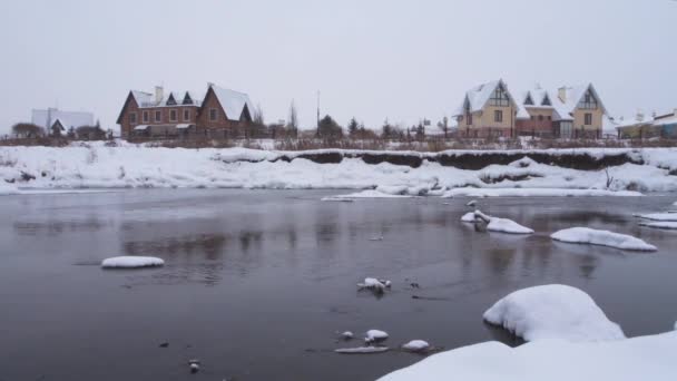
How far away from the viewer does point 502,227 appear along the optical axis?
13.1 m

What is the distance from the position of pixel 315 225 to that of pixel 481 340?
919 cm

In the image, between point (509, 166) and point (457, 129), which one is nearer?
point (509, 166)

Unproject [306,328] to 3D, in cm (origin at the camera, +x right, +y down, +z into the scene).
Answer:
(-35, 153, 579)

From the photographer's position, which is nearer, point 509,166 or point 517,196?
point 517,196

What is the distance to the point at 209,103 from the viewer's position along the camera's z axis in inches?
2312

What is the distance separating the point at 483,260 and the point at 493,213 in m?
8.94

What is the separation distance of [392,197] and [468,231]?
11.7m

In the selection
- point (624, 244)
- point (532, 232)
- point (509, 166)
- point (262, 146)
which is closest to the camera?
point (624, 244)

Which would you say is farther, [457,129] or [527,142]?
[457,129]

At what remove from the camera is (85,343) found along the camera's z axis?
208 inches

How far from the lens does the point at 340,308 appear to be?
6.50 m

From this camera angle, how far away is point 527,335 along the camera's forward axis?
5.41 meters

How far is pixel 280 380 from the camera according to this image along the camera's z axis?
4.45 metres

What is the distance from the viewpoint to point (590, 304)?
18.1ft

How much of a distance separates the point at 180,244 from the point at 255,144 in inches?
1228

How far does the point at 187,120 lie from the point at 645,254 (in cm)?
5505

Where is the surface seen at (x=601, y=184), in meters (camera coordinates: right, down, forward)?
(15.44, -0.36, 30.59)

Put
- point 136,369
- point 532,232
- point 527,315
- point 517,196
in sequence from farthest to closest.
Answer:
point 517,196
point 532,232
point 527,315
point 136,369

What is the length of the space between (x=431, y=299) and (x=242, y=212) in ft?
39.9

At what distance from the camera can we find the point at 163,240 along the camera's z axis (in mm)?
11711

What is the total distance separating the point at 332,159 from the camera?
120 ft

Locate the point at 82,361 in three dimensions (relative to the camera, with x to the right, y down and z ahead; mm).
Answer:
(-2368, 1584, 4836)
